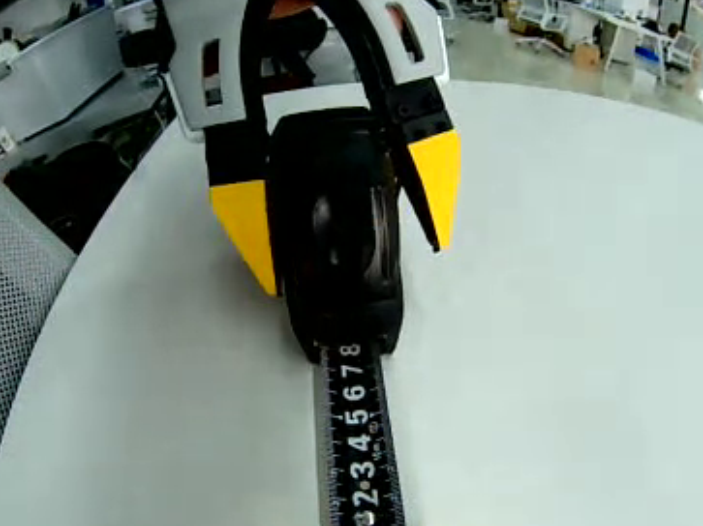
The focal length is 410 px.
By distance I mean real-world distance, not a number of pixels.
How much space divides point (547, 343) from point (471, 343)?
1.37 inches

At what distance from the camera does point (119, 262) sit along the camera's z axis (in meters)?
0.233

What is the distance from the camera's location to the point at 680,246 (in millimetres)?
205

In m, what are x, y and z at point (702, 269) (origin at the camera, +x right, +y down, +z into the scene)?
(0.219, -0.008, 0.189)

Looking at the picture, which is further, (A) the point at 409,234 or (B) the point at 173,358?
(A) the point at 409,234

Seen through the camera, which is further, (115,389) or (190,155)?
(190,155)

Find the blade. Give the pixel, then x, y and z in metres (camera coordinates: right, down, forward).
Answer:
(355, 455), at (0.001, 0.063, 0.123)

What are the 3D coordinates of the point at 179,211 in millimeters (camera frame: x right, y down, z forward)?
(-119, -39, 266)

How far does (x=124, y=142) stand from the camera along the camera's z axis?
1013mm

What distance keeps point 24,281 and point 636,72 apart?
4.141 m

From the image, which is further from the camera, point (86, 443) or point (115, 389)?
point (115, 389)

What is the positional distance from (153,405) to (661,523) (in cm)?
21.5

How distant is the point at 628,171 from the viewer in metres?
0.272

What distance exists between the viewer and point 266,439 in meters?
0.142

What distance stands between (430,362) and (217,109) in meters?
0.129

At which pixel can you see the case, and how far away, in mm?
[343,260], 144 mm

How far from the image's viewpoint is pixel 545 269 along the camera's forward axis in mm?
195

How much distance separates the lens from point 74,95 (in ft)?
3.330

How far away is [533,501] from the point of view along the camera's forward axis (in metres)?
0.114
